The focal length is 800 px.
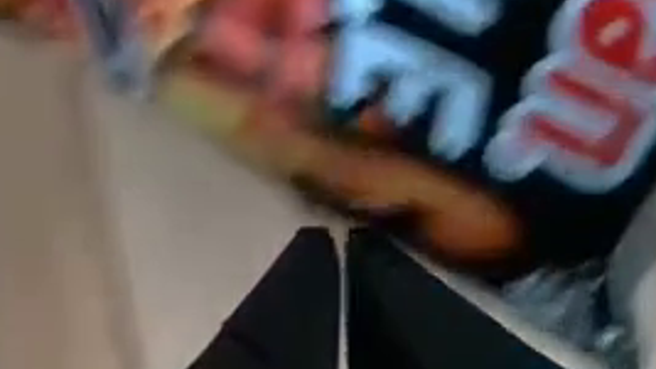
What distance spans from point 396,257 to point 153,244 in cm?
6.2

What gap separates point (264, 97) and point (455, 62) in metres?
0.023

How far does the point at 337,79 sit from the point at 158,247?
0.215ft

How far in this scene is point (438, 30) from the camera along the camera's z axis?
0.088 m

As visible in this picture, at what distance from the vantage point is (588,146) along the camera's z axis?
88 mm

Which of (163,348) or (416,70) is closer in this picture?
(416,70)

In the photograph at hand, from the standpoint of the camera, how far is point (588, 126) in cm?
8.7

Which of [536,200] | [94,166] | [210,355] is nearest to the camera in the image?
[210,355]

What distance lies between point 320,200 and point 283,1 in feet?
0.082

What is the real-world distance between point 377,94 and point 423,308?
25 mm

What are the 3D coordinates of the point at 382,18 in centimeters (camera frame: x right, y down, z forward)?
(0.6, -1.9, 8.9)

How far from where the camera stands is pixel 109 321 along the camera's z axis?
152mm

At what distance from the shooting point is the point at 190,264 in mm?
143

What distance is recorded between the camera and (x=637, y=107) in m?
0.086

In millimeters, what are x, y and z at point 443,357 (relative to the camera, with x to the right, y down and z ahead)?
(10, 15, 72)

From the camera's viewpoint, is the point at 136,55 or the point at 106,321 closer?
the point at 136,55

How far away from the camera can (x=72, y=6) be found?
0.097 metres

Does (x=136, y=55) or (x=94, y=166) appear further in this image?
(x=94, y=166)

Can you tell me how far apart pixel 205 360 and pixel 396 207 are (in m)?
0.034

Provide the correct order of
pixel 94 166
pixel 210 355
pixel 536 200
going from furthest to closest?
1. pixel 94 166
2. pixel 536 200
3. pixel 210 355

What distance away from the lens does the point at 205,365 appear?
0.226 feet

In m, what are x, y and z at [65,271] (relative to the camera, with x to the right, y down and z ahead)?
(-0.051, 0.017, 0.152)

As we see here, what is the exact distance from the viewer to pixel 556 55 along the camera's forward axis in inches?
3.38
